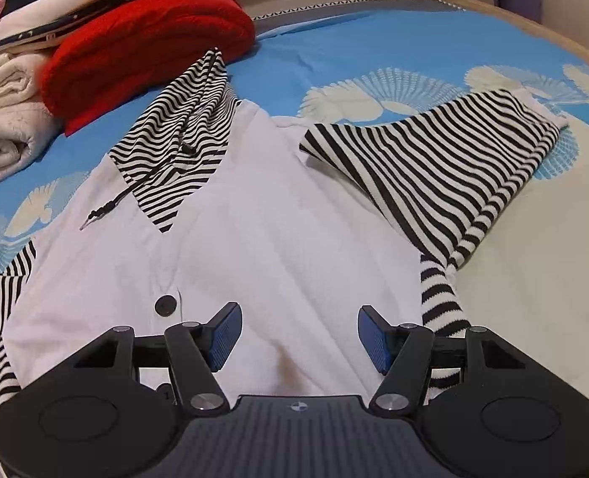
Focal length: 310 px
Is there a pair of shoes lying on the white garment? No, there are no shoes on the white garment.
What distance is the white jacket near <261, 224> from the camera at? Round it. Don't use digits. twenty-eight centimetres
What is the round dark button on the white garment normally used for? Fastening the garment
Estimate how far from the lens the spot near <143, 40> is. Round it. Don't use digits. fifty-five centimetres
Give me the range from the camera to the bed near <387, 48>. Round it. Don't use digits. fifty-five centimetres
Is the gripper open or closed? It is open.
